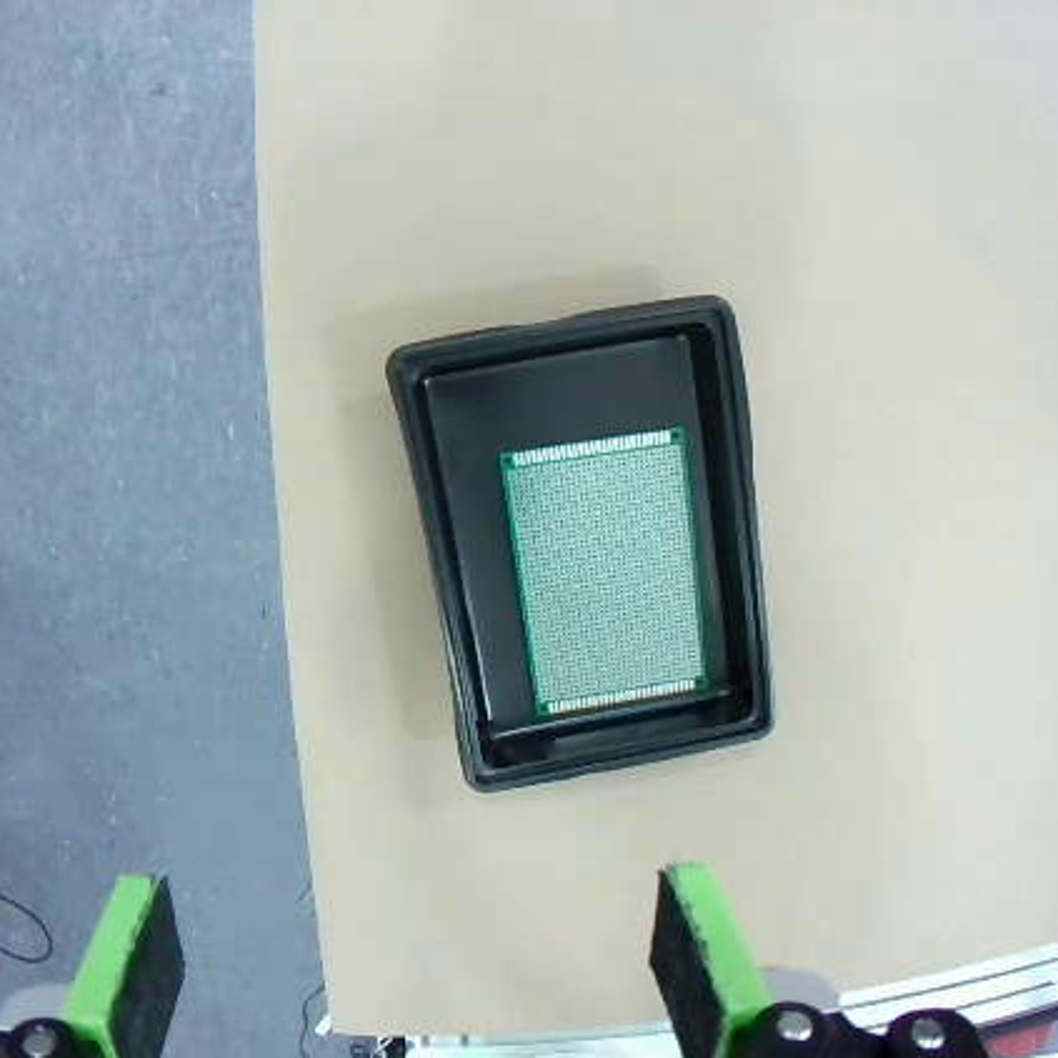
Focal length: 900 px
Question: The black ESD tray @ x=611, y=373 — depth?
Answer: 14.2 in

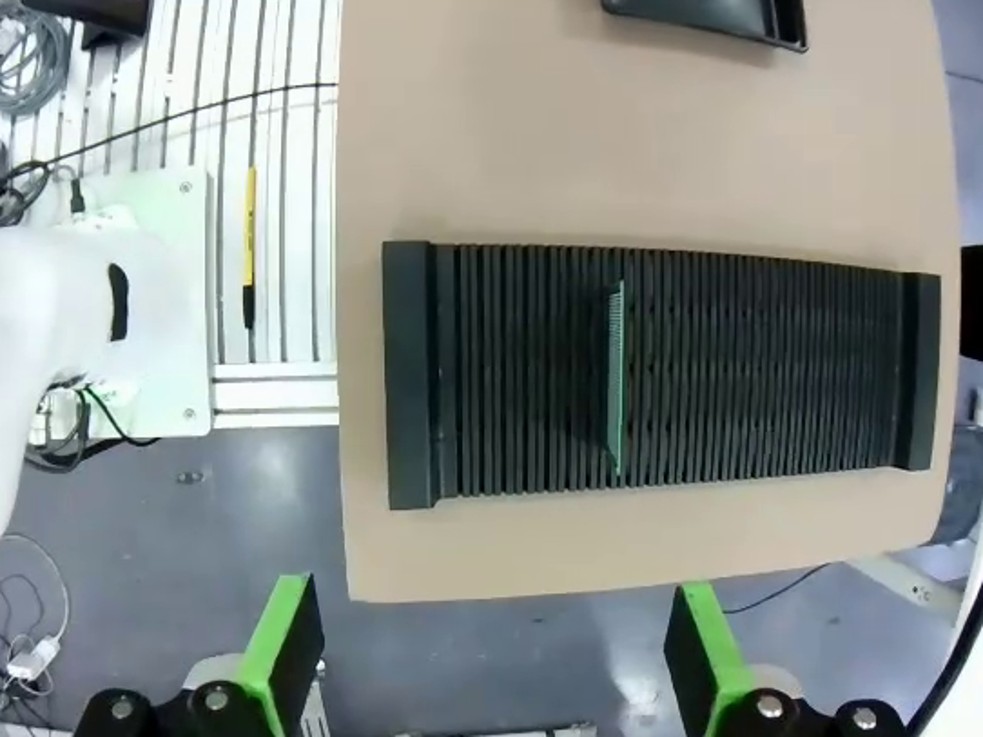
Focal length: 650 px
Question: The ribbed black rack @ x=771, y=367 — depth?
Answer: 19.0 in

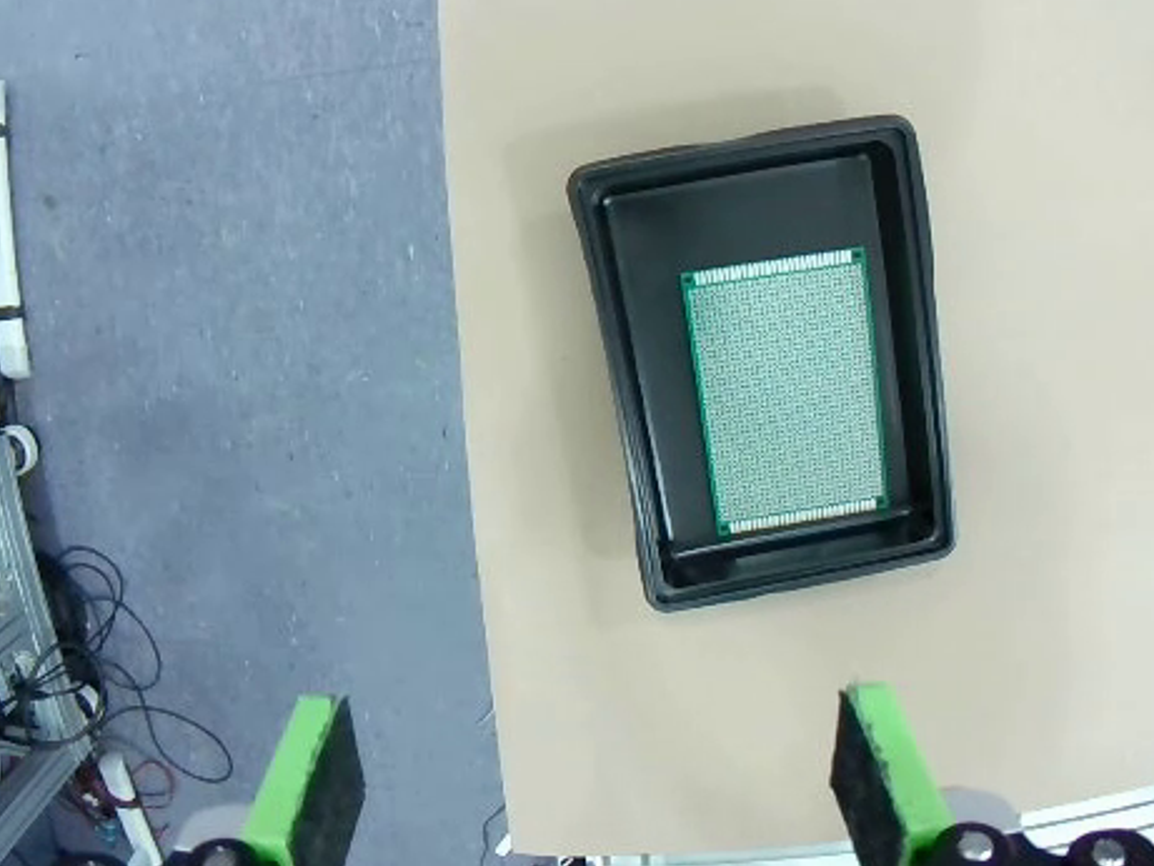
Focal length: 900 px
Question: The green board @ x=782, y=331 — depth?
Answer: 14.9 in

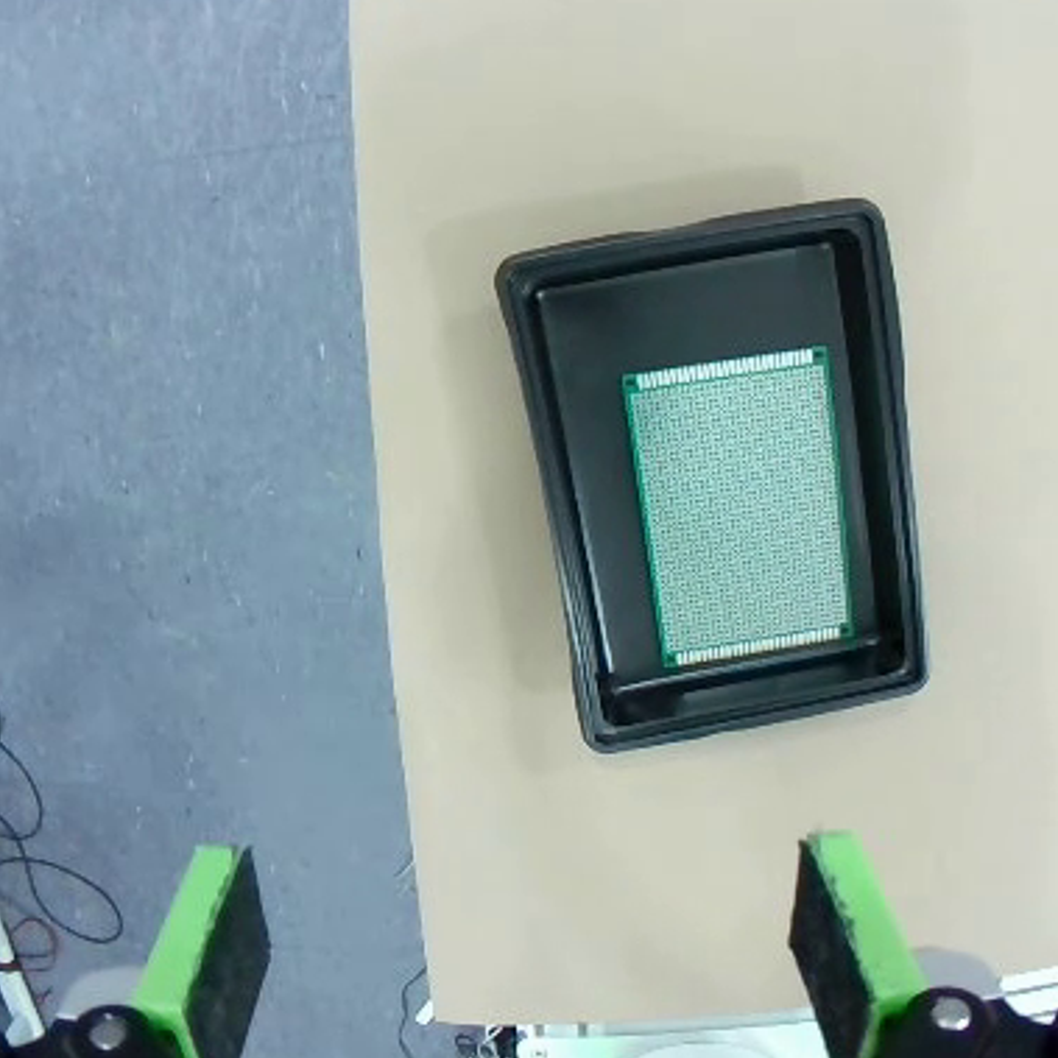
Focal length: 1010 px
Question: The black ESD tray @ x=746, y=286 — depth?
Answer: 14.2 in

